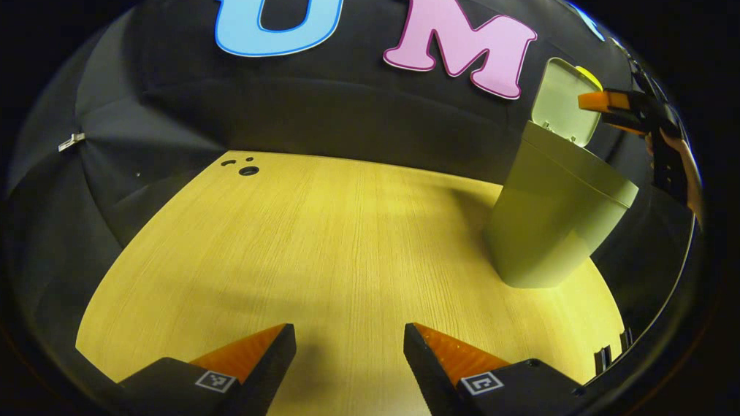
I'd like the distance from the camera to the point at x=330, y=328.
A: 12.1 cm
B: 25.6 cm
B
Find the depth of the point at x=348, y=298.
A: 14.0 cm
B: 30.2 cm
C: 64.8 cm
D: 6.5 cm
B
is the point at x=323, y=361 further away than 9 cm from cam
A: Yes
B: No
A
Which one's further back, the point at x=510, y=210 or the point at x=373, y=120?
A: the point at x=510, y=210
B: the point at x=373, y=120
B
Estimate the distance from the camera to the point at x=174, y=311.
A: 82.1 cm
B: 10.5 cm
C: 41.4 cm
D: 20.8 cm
D
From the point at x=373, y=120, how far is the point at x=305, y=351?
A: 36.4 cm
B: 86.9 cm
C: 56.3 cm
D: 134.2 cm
C
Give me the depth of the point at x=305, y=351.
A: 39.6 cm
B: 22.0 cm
B
